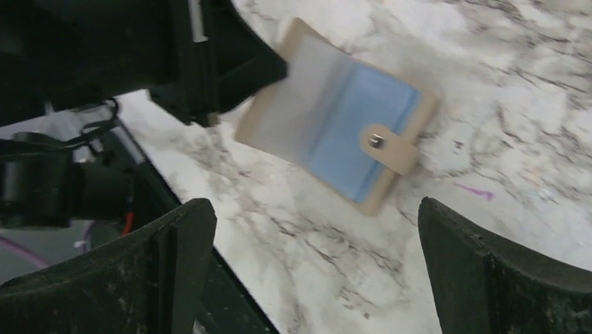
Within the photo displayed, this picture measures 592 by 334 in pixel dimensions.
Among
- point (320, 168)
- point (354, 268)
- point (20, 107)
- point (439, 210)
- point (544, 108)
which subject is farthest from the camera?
point (320, 168)

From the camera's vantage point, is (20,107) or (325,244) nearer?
(20,107)

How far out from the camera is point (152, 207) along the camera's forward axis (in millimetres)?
448

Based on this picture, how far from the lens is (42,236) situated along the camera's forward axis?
57.9cm

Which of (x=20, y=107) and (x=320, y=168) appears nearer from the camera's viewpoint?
(x=20, y=107)

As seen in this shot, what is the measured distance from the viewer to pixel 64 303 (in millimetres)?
70

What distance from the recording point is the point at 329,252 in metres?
0.311

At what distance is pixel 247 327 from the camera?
0.351m

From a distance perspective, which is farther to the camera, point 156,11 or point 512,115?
point 512,115

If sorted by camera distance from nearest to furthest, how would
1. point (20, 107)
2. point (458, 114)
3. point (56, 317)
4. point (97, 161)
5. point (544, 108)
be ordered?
point (56, 317)
point (20, 107)
point (544, 108)
point (458, 114)
point (97, 161)

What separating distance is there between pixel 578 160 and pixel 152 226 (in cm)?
23.5

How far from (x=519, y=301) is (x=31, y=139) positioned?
41.9cm

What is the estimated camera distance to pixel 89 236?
517 millimetres

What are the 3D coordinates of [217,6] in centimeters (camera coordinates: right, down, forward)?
(-4.3, -8.9, 21.5)

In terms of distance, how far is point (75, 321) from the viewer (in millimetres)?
72

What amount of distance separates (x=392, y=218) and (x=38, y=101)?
222 mm

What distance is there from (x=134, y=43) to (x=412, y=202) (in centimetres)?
20.2

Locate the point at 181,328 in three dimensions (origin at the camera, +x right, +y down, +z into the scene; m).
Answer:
(-0.034, 0.048, 0.120)

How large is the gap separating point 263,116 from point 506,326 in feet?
0.785

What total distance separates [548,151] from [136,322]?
24.0 centimetres

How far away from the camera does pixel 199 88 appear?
21.0 cm

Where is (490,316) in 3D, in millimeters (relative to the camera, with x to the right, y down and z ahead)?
(42, 32, 80)

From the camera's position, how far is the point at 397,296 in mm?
274
